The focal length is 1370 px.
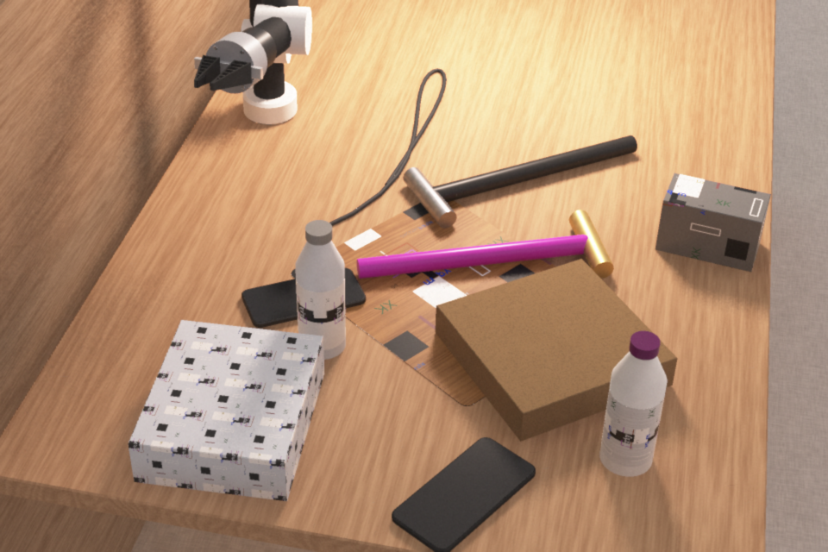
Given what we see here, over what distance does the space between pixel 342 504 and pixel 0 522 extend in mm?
504

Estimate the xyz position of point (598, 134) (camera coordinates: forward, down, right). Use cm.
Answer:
(198.3, -20.4, 26.6)

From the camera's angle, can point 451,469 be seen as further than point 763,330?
No

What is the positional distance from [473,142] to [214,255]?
0.432 metres

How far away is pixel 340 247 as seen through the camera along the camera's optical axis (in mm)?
1765

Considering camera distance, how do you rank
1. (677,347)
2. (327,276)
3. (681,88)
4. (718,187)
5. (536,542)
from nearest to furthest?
(536,542) → (327,276) → (677,347) → (718,187) → (681,88)

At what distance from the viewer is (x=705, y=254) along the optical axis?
68.94 inches

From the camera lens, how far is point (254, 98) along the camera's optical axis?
197.7 centimetres

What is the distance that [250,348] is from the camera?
152.7cm

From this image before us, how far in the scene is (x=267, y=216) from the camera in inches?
71.48

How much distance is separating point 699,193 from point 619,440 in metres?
0.432

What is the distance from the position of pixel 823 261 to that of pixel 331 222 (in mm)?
1370

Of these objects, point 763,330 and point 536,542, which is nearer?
point 536,542

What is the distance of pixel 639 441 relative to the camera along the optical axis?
1.434 m

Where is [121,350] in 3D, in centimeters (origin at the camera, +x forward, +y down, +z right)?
(160.8, 8.7, -34.3)

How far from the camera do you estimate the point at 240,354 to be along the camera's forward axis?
1518 mm

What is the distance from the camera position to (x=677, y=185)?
5.746ft
